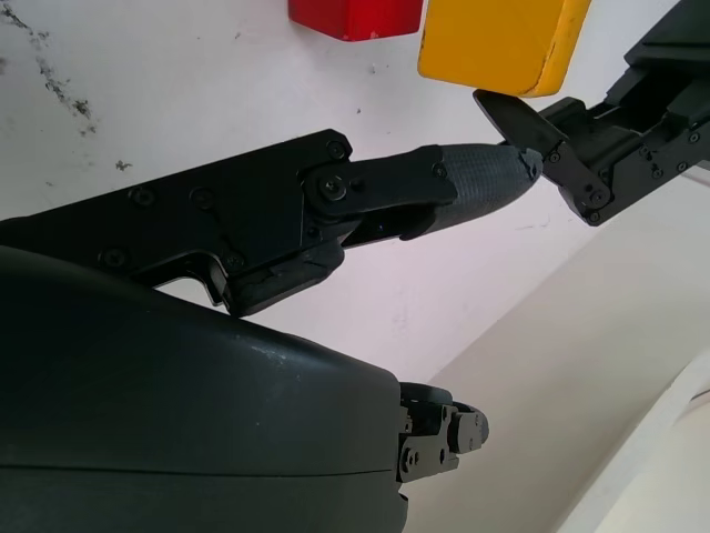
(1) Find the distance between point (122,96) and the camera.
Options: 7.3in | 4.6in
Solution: 7.3in
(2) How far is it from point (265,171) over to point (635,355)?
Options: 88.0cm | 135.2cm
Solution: 88.0cm
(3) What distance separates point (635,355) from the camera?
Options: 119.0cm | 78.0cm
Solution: 78.0cm
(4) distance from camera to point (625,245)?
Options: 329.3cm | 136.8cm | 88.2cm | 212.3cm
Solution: 88.2cm
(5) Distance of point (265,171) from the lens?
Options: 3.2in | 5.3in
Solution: 3.2in
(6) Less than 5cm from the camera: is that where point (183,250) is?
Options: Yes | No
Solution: No
